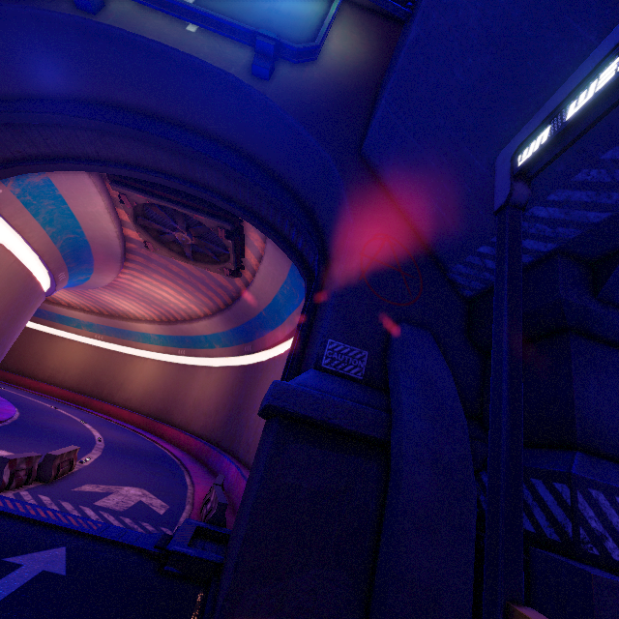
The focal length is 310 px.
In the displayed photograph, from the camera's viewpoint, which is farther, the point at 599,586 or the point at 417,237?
the point at 417,237

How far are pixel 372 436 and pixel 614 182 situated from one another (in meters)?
5.17

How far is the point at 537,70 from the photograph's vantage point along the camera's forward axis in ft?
14.9

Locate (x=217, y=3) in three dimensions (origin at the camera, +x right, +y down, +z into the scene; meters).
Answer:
(-2.61, -8.65, 8.74)

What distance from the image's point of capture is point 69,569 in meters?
5.88

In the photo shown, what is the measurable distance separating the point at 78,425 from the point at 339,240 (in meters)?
26.5

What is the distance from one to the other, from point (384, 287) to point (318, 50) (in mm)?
7515

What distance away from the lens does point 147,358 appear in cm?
3900

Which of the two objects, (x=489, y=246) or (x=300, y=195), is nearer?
(x=489, y=246)

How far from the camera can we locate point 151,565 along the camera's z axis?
271 inches

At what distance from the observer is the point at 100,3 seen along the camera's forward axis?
8.62m

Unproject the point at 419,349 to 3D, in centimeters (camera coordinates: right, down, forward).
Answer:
(217, 79, 612)

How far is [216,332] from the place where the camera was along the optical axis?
96.1 feet

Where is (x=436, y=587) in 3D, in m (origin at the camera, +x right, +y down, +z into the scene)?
(1.57, 3.42, 3.81)

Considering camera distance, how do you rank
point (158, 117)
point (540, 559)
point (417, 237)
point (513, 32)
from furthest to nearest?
point (158, 117) → point (417, 237) → point (513, 32) → point (540, 559)

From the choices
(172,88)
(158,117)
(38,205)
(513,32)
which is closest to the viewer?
(513,32)

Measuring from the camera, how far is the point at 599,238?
494 cm

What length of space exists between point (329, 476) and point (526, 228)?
560 cm

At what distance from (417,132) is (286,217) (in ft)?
17.3

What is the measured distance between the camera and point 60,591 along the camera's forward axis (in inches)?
205

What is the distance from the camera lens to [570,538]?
12.4 feet

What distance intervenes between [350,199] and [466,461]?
246 inches
